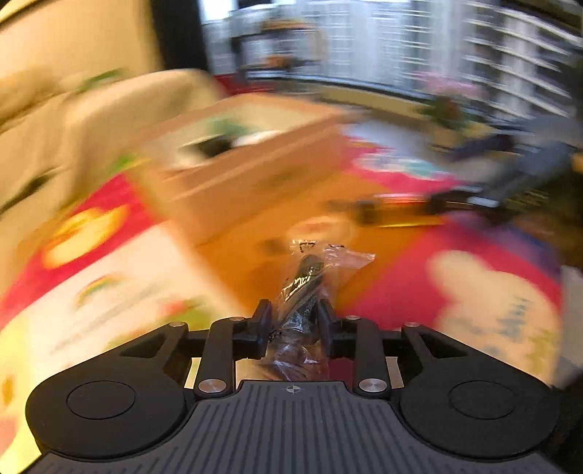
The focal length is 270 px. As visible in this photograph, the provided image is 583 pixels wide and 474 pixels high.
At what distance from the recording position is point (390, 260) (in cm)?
20.2

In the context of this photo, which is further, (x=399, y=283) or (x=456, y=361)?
(x=399, y=283)

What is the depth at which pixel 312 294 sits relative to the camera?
5.32 inches

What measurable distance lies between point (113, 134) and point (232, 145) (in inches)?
10.14

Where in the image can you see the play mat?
(394, 292)

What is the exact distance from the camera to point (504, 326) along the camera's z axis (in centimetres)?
14.1

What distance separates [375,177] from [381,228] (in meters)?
0.088

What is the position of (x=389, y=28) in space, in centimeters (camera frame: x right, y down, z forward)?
(82.8, -177.8, 166.3)

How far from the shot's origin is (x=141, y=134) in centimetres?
31.3

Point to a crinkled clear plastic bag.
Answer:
(306,292)

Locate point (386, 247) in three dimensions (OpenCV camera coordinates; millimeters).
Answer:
(77, 5, 212)

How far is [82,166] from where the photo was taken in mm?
348

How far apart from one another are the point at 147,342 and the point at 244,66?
2.914 meters

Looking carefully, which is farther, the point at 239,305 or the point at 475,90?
the point at 475,90

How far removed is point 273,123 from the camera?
1.261 ft

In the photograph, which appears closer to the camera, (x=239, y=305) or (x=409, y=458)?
(x=409, y=458)

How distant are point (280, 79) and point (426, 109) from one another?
152.2 cm

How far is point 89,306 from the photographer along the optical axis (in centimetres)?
18.8

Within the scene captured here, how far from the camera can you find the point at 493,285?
16.7 centimetres
